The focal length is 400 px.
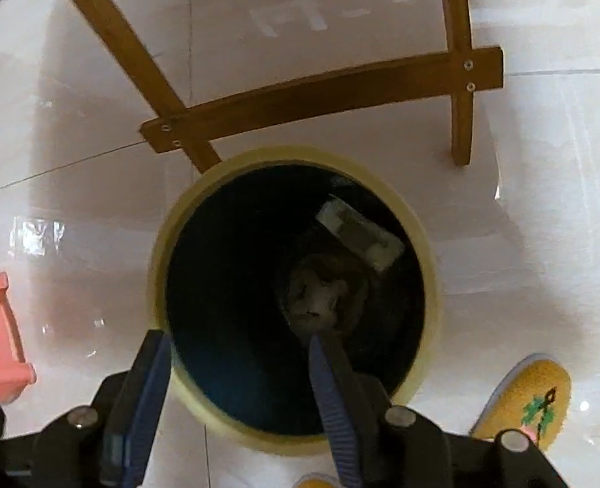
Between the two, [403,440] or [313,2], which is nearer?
[403,440]

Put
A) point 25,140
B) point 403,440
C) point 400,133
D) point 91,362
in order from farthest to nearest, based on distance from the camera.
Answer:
1. point 25,140
2. point 91,362
3. point 400,133
4. point 403,440

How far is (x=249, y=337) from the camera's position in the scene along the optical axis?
0.430 m

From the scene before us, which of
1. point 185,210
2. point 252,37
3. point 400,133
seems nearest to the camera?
point 185,210

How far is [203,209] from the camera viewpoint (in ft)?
1.078

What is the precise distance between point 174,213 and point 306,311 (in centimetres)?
24.9

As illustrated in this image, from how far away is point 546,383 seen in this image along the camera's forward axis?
1.333ft

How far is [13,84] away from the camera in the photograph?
31.67 inches

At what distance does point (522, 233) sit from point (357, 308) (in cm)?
23.3

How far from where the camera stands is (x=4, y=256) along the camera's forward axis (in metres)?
0.770

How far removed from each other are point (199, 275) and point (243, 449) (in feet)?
1.129

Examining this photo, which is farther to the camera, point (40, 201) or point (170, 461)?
point (40, 201)

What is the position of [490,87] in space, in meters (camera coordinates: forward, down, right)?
(0.350, -0.153, 0.198)

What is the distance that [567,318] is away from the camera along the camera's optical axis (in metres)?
0.424

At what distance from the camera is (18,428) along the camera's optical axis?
0.737 metres

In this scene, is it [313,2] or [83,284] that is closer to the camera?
[313,2]

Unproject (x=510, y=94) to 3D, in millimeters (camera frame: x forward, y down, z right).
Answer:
(457, -194, 289)

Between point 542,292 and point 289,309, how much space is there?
33.2cm

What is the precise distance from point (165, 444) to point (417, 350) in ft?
1.744

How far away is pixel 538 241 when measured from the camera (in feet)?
1.451

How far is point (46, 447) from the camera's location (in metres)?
0.060

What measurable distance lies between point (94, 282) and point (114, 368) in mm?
165

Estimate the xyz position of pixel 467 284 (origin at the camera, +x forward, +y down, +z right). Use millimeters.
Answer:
(467, 50, 211)
